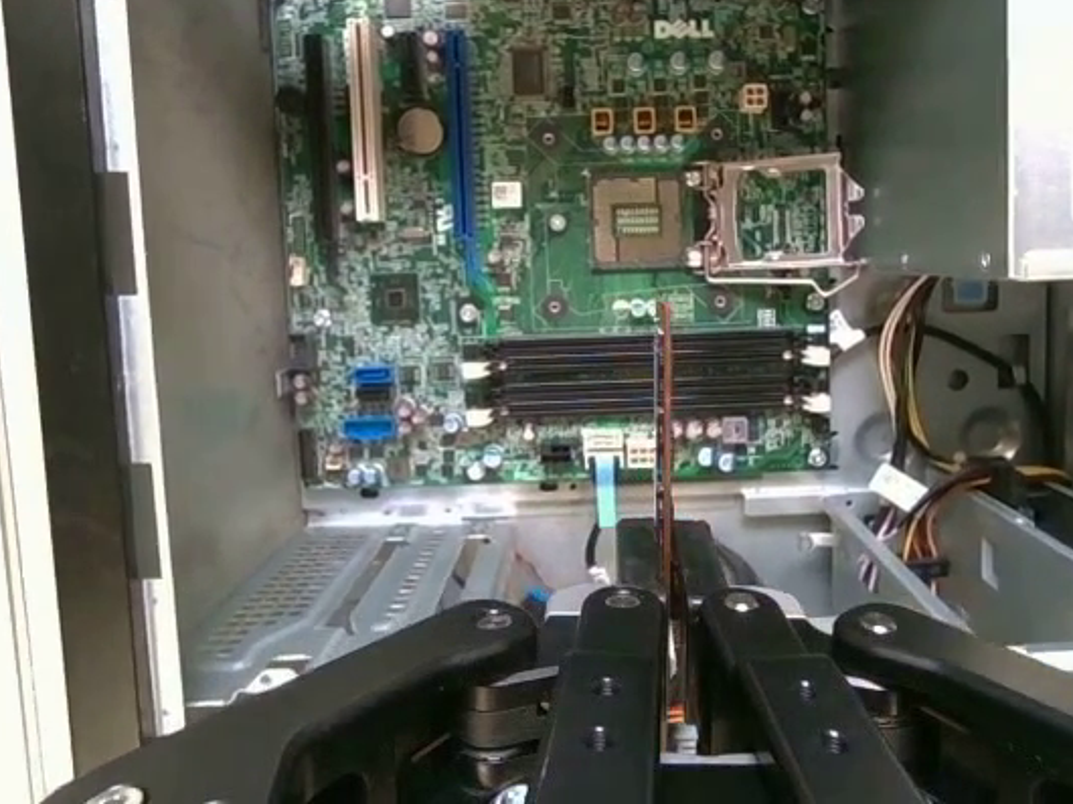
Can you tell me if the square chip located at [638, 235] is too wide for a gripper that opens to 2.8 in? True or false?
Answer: false
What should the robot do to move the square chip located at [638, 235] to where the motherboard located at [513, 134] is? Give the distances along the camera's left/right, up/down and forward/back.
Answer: left by 2.2 in, up by 1.8 in, back by 0.2 in
